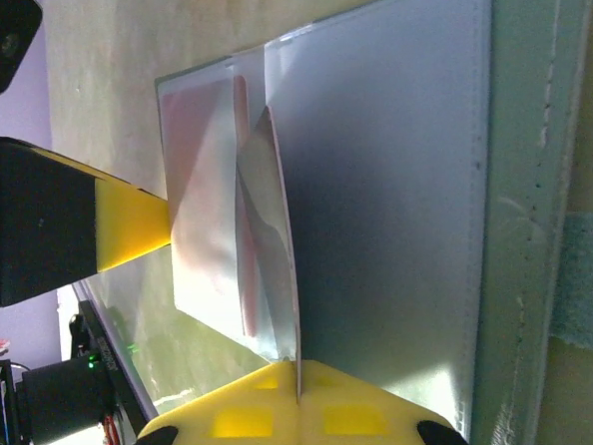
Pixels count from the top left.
> Give me the range from the camera to pixel (312, 206).
(A) 161mm
(B) 112mm
(B)
> how far is it pixel (407, 410) to pixel (475, 416)
(A) 23mm
(B) 44mm
(A)
> depth from camera for pixel (475, 416)
(A) 210mm
(B) 129mm
(C) 48mm
(D) 79mm
(D)
